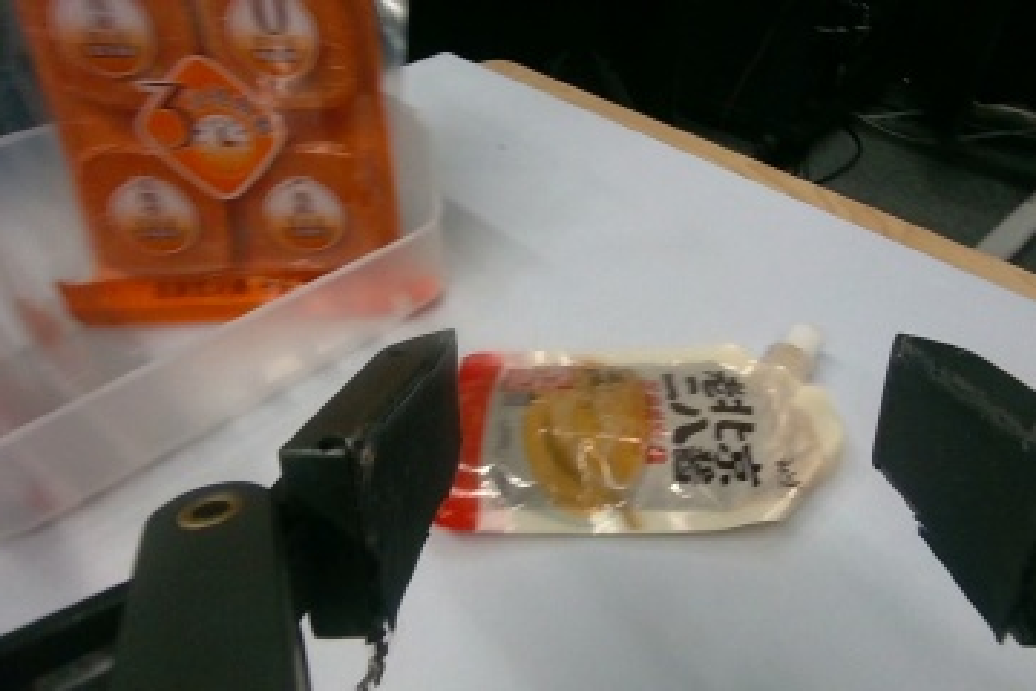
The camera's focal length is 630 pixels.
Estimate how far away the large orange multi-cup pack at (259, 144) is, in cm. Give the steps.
Real size ≈ 14.1 cm
Edges: (71, 165), (386, 131)
Size in the image = √((386 - 71)² + (165 - 131)²) = 317 px
Distance from the camera = focal length × real size / size in the image = 630 × 14.1 / 317 = 28.0 cm
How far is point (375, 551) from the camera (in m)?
0.069
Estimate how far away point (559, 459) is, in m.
0.238
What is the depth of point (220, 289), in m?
0.317
